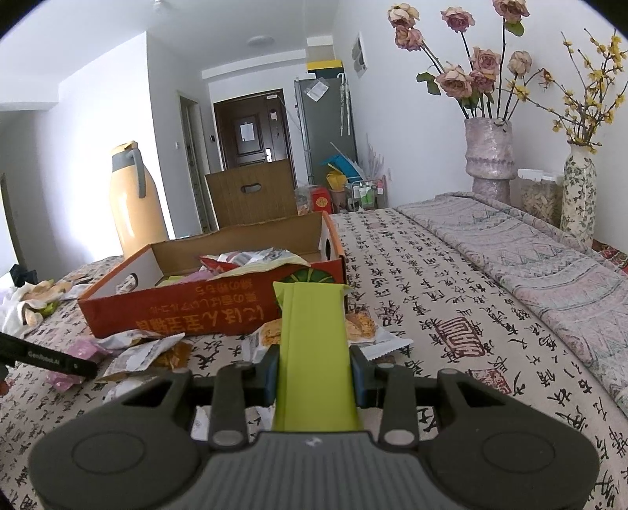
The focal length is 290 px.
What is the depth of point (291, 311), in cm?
13.8
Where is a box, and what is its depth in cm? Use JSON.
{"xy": [254, 193], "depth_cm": 126.3}
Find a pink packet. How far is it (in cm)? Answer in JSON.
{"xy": [83, 349], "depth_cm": 25.8}
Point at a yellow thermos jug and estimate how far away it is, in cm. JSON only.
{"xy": [134, 199], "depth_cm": 59.8}
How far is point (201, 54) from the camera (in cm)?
289.1
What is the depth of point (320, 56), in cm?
294.2
